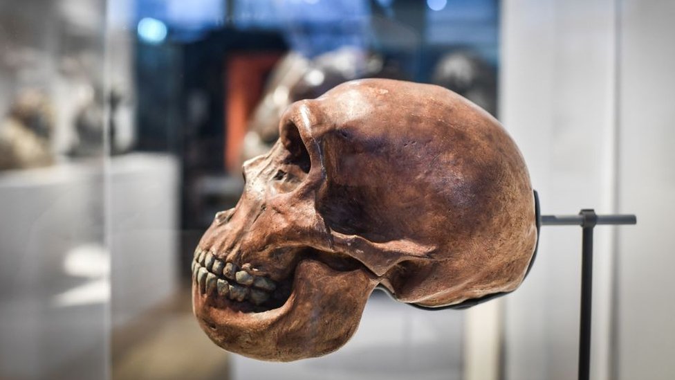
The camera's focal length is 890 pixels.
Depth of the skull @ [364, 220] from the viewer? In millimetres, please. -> 514
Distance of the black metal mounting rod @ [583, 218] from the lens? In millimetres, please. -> 584
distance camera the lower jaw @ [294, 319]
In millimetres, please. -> 505
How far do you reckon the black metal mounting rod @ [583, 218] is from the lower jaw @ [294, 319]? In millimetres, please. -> 210
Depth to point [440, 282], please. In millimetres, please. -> 517
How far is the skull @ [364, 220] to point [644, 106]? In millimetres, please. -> 278
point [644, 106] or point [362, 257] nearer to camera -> point [362, 257]
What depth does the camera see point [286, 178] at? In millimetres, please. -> 533
